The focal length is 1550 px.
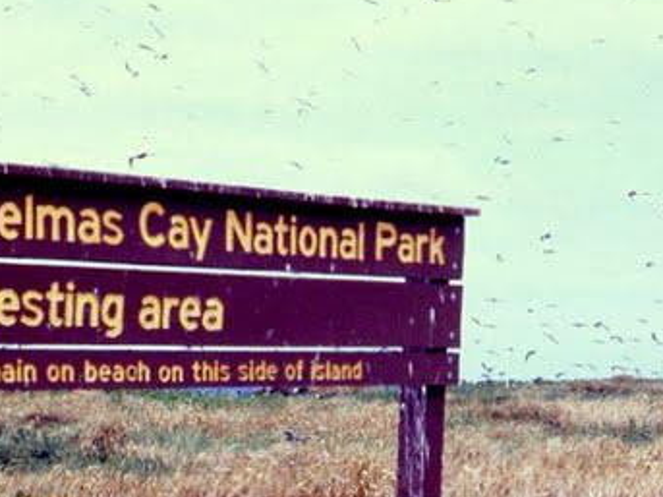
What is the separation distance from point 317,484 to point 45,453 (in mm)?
5727

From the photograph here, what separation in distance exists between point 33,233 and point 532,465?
585cm

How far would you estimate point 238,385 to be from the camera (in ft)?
19.6

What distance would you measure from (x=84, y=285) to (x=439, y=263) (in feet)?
6.67

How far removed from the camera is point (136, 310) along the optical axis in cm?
564

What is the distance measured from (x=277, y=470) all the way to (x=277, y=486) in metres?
0.61

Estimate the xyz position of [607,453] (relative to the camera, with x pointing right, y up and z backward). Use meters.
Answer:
(1.97, -1.46, -11.18)

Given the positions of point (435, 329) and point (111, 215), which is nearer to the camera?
point (111, 215)

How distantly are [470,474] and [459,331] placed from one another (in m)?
3.05

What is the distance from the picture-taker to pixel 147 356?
18.5 feet

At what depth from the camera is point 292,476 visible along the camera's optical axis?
8990 millimetres

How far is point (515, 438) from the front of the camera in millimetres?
16526

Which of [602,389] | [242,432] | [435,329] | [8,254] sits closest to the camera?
[8,254]

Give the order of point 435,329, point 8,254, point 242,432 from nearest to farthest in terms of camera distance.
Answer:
point 8,254 < point 435,329 < point 242,432

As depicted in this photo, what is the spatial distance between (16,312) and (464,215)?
8.13 feet

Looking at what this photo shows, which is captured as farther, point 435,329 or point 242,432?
point 242,432

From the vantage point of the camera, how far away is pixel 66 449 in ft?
45.8

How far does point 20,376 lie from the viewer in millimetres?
5247

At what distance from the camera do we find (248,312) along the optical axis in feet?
20.0

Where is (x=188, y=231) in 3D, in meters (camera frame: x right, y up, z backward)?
(-0.54, 0.07, -5.87)

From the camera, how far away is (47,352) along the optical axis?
5.32m

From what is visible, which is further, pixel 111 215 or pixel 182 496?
pixel 182 496

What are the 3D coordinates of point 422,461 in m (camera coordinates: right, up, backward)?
(0.39, -0.93, -6.82)
